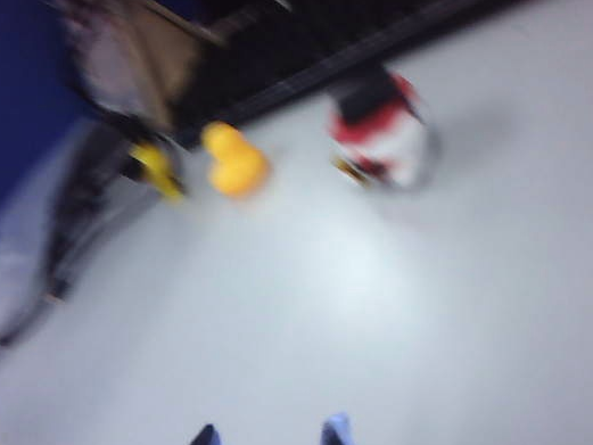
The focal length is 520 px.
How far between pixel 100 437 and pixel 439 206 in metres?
0.24

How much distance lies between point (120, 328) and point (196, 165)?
175 millimetres

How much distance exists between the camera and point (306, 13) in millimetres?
466

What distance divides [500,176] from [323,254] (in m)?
0.11

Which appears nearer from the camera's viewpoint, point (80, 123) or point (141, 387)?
point (141, 387)

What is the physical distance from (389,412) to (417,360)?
0.082ft

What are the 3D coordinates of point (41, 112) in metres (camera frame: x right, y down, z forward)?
(-0.305, -0.132, 0.639)

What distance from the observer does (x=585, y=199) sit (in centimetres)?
22.5

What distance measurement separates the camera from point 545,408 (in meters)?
0.18

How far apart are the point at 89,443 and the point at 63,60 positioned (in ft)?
1.59

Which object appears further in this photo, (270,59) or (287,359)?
(270,59)

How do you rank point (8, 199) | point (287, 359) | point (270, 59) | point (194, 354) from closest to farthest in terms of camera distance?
point (287, 359) < point (194, 354) < point (270, 59) < point (8, 199)

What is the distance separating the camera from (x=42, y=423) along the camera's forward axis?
0.36 metres

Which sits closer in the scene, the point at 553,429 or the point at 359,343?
the point at 553,429

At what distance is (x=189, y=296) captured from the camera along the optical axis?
358 mm

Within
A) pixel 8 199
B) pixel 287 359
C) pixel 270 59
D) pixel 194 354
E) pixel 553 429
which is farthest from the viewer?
pixel 8 199

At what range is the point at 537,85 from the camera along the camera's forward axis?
0.29 meters

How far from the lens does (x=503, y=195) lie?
25.3 centimetres

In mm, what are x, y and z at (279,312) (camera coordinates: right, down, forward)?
(-10, 51, 294)

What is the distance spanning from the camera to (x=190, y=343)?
0.32 m

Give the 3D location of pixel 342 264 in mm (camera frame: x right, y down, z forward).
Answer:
(26, 24, 290)

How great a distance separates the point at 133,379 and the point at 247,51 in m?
0.31

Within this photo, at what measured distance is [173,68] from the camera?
57.0cm
